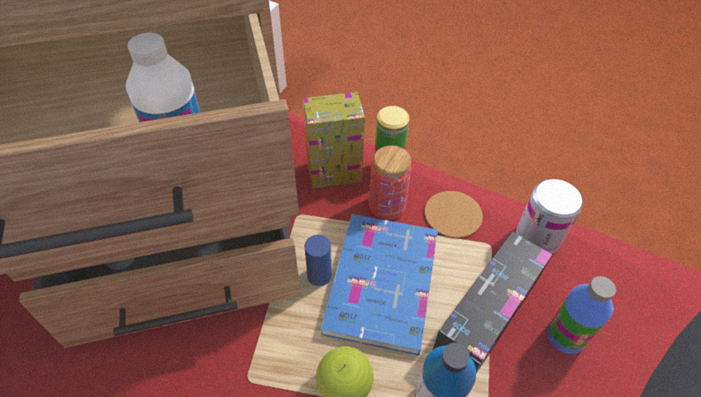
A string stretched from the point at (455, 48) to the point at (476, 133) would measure 0.606 metres.
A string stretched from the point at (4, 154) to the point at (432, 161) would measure 1.954 metres.
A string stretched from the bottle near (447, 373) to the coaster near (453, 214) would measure 0.353 metres.
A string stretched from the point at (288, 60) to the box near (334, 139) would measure 1.884 metres.
